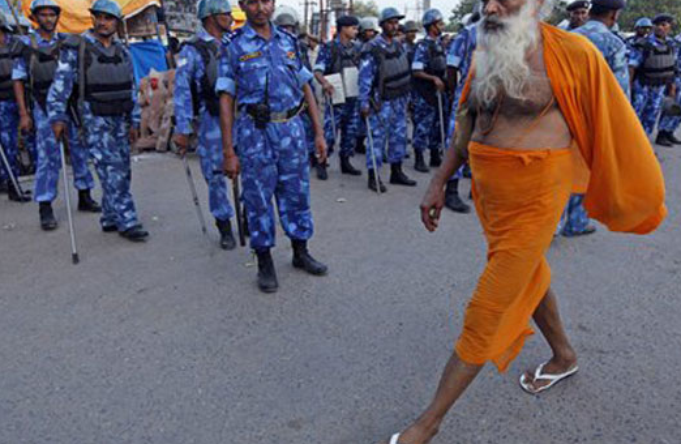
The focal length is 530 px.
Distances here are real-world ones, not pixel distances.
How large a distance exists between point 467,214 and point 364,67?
2069 mm

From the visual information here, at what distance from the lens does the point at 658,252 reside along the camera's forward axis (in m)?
4.41

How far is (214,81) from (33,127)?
2.75 metres

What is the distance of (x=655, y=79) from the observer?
772 centimetres

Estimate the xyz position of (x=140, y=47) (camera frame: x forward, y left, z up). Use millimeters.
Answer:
(13275, 5089, 4427)

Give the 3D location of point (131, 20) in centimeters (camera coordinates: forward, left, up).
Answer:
(1541, 618, 595)

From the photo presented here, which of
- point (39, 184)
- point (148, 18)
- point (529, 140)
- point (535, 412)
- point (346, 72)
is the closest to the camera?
point (529, 140)

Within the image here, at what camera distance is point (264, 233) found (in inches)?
147

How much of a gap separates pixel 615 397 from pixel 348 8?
1308 inches

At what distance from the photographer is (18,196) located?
6.16m

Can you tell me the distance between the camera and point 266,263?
3807 mm

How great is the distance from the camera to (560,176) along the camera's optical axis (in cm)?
206

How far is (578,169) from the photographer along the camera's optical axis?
2135mm

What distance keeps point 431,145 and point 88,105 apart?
4.52 metres

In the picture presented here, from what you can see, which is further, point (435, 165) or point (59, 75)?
point (435, 165)

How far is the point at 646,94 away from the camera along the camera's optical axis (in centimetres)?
797

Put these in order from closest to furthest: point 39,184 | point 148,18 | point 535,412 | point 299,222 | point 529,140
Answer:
point 529,140 < point 535,412 < point 299,222 < point 39,184 < point 148,18

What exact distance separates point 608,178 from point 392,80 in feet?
14.5

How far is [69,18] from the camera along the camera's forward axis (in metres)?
12.9

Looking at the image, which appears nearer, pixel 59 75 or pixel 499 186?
pixel 499 186

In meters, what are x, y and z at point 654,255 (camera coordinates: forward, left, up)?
(4.35, -2.48, -0.26)

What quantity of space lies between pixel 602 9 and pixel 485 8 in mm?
2647

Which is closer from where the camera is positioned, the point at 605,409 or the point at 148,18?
the point at 605,409
